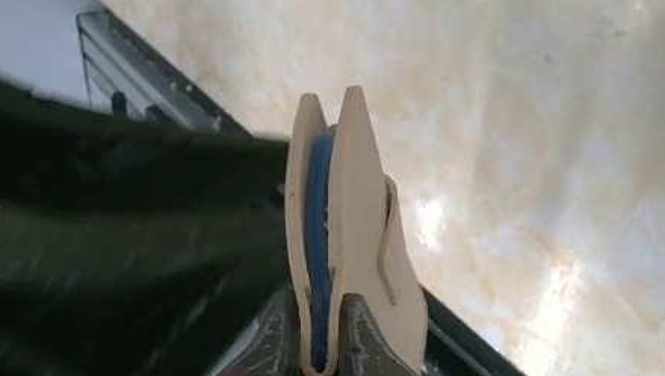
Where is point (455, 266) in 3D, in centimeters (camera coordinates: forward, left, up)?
(29.9, -5.7, -3.6)

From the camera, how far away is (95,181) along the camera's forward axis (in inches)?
6.81

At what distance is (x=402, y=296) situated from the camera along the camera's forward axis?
6.63 inches

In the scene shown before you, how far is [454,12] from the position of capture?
25.7 cm

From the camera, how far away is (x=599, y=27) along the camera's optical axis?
0.206 m

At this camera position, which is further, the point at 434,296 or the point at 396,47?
the point at 434,296

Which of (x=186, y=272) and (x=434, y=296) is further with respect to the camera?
(x=434, y=296)

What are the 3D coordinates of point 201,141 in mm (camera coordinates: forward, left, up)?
(184, 37, 13)

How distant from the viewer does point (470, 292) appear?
0.296 m

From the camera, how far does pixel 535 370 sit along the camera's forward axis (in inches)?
10.74

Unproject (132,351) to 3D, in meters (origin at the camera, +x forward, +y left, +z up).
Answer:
(0.159, 0.049, -0.040)

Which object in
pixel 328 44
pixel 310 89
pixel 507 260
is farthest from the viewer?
pixel 310 89

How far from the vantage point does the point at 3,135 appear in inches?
6.06

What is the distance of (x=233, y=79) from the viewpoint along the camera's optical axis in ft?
1.451

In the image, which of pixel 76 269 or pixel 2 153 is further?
pixel 2 153

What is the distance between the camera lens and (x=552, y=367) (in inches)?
10.41

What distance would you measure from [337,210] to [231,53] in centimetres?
32.2

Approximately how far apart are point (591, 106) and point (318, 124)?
11.0 centimetres

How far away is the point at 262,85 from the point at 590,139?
0.236 meters

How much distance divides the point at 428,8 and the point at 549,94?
0.220 ft

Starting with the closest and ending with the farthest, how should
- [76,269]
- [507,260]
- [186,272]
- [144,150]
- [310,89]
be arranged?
[76,269] → [186,272] → [144,150] → [507,260] → [310,89]

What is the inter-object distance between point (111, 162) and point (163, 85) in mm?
402

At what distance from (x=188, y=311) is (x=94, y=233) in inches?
1.34
